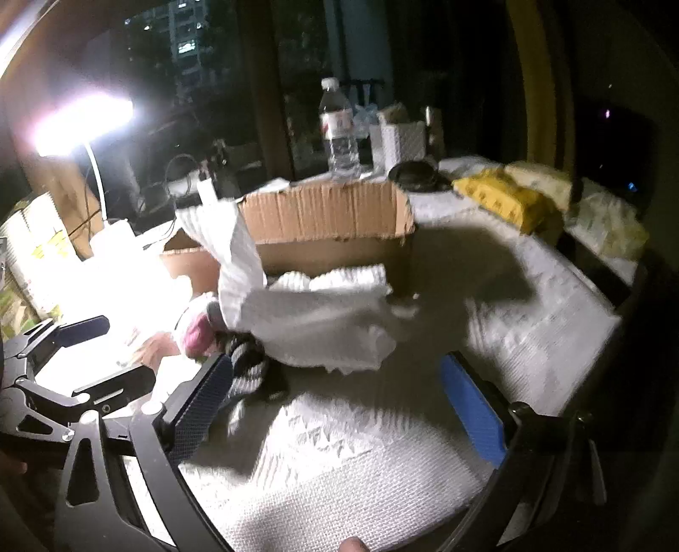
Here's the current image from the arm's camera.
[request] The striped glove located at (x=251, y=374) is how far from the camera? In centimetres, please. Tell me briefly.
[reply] From the viewpoint of this photo, the striped glove located at (x=251, y=374) is 17 centimetres away.
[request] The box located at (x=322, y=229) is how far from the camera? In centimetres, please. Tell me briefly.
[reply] From the viewpoint of this photo, the box located at (x=322, y=229) is 33 centimetres away.
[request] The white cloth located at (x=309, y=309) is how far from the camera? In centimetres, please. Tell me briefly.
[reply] From the viewpoint of this photo, the white cloth located at (x=309, y=309) is 13 centimetres away.
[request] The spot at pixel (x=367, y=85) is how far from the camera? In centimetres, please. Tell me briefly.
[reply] From the viewpoint of this photo, the spot at pixel (x=367, y=85) is 53 centimetres away.
